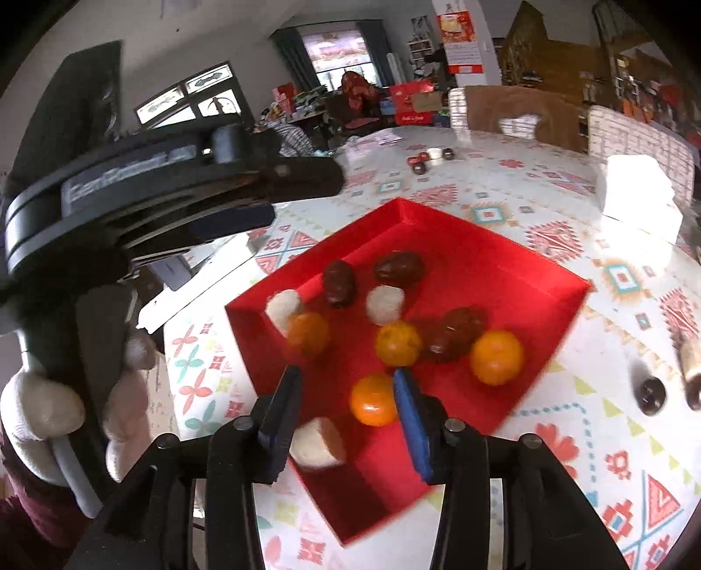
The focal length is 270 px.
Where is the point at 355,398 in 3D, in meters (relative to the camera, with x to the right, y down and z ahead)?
(0.006, 0.058, 0.156)

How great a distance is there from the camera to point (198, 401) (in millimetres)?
220

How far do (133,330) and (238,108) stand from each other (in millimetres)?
5377

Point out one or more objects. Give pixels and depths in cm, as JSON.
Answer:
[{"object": "red tray", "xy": [517, 263], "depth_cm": 19.7}, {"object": "pale fruit", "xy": [316, 444], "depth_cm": 13.3}, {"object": "orange", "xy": [373, 399], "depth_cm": 14.9}]

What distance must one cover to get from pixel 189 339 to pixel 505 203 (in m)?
0.44

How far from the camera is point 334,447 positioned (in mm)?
139

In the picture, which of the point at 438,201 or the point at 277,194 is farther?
the point at 438,201

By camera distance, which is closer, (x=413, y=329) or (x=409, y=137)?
(x=413, y=329)

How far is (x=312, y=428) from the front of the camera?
14.2cm

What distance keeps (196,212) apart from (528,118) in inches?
36.67

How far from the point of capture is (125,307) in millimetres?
87

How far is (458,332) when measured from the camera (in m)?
0.17

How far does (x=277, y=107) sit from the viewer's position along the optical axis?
3.42m

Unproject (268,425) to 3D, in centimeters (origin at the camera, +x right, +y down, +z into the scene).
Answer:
(-2.3, 3.7, 7.2)

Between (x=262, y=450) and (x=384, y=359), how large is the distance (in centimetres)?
12.0

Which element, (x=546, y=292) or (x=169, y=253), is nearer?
(x=169, y=253)

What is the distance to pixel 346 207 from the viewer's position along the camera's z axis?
0.40 meters

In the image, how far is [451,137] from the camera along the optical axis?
55.8 cm
